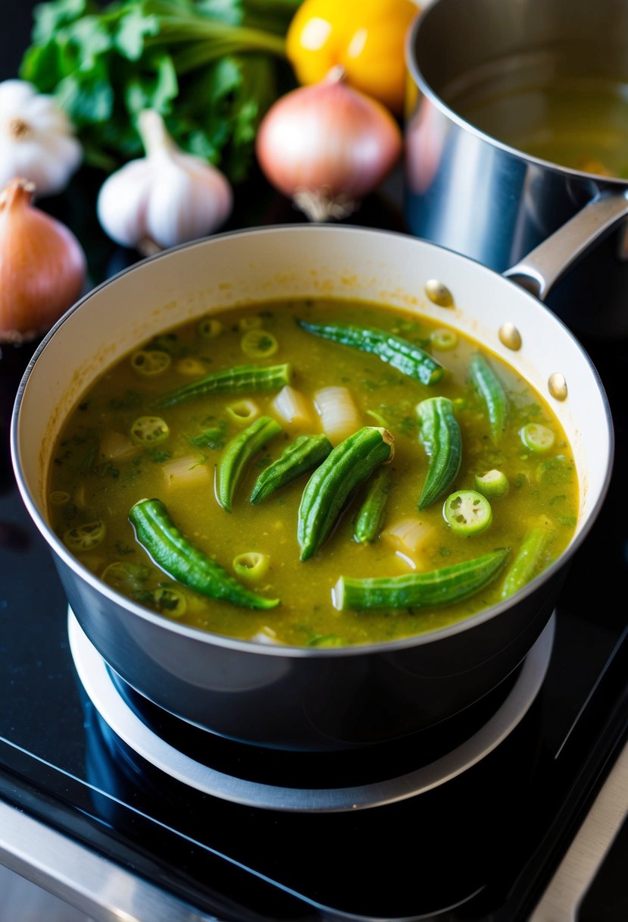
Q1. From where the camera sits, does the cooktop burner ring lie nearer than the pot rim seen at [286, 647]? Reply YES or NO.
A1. NO.

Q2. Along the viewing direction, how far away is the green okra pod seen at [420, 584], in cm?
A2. It's about 57.2 centimetres away.

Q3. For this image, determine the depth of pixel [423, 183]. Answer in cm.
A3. 75.8 centimetres.

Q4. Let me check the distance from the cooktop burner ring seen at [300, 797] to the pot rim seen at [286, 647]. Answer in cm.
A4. I get 10.9 centimetres.

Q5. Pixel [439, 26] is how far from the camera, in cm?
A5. Around 79.4 centimetres.

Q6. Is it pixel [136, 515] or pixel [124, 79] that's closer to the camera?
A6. I'd say pixel [136, 515].

